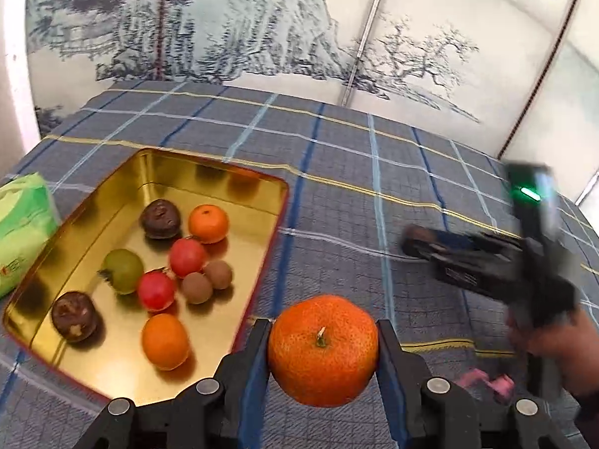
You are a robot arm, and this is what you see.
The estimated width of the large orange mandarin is 3.8 cm.
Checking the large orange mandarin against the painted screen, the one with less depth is the large orange mandarin.
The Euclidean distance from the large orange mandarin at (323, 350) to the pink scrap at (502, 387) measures 19.5 cm.
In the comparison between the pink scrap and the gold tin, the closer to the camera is the pink scrap.
